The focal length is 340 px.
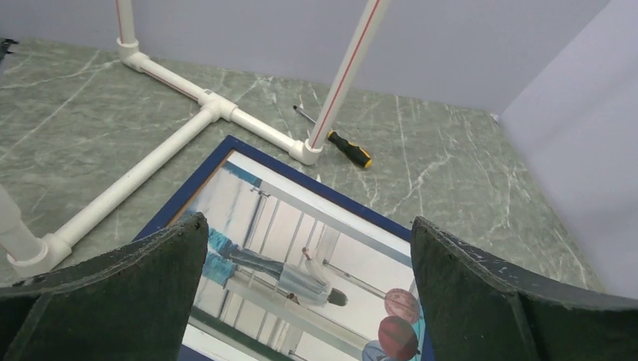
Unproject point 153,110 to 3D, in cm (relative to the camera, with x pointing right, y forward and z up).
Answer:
(-28.6, 59.4, 12.1)

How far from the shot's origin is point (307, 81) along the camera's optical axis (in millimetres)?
794

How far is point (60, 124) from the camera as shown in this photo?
1.707 ft

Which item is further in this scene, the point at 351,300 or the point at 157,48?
the point at 157,48

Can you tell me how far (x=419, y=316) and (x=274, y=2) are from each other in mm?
596

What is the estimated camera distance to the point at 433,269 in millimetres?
116

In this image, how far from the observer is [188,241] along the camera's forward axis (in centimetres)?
12.6

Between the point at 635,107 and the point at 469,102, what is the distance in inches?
13.98

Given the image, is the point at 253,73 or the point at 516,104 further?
the point at 516,104

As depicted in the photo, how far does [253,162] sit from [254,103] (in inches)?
6.41

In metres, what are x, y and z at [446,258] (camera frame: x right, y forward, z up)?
(0.039, 0.105, -0.024)

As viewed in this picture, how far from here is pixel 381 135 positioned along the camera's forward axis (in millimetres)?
763

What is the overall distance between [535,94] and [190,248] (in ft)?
3.464

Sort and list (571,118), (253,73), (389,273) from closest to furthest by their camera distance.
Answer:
(389,273)
(253,73)
(571,118)

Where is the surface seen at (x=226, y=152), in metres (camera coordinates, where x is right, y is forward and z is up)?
(-0.154, 0.577, 0.047)

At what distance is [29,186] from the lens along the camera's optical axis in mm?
452

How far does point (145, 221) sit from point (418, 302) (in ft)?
1.368

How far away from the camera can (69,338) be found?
6.8 cm

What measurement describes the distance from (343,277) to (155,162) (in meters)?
0.326

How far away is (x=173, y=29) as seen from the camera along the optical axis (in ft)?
2.098

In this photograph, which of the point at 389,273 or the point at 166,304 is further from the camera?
the point at 389,273

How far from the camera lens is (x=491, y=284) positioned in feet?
0.255

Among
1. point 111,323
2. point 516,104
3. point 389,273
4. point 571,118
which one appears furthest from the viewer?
point 516,104
